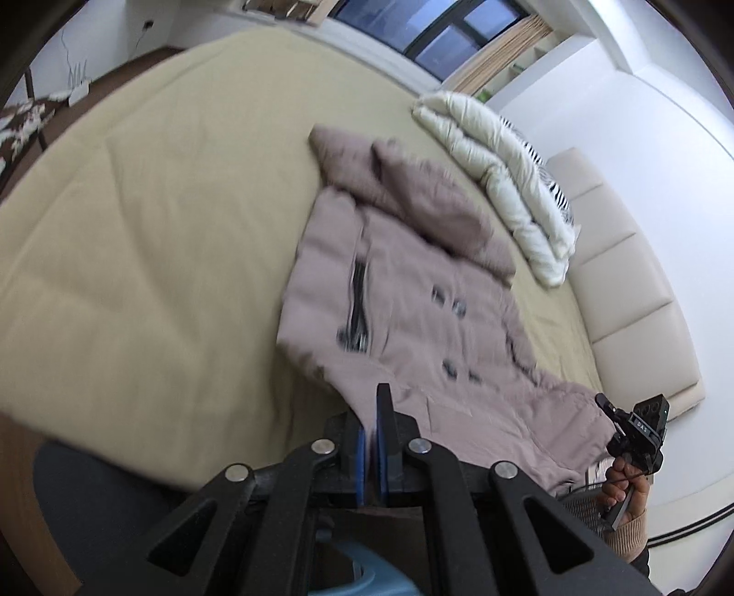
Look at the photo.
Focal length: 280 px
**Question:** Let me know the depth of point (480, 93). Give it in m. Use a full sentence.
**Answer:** Seen from the camera, point (480, 93) lies at a depth of 2.044 m.

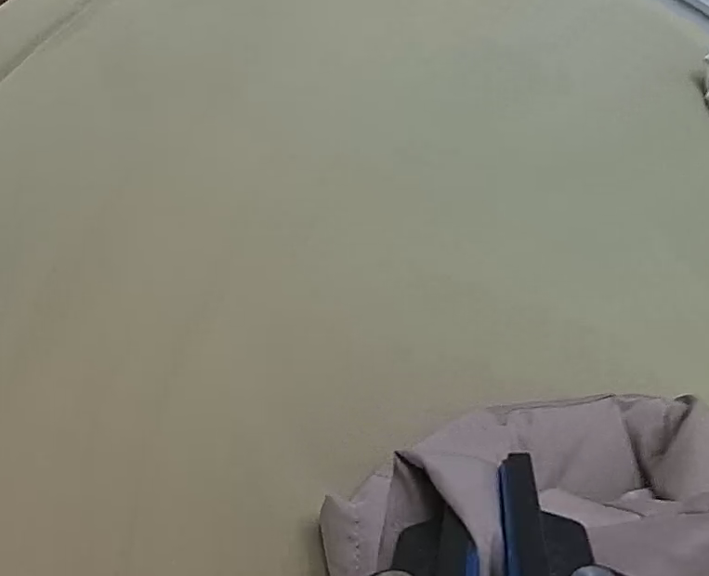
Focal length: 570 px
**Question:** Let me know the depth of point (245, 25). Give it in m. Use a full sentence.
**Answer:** Seen from the camera, point (245, 25) lies at a depth of 0.466 m.

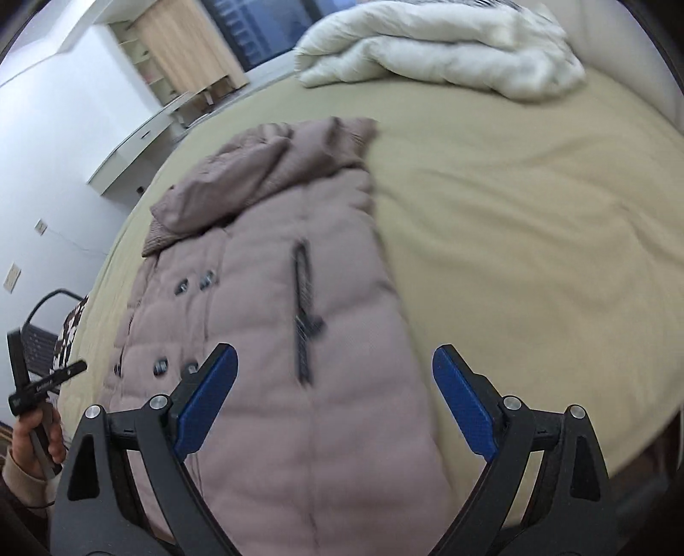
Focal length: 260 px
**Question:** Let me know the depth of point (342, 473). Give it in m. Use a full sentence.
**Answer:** Seen from the camera, point (342, 473) lies at a depth of 0.159 m.

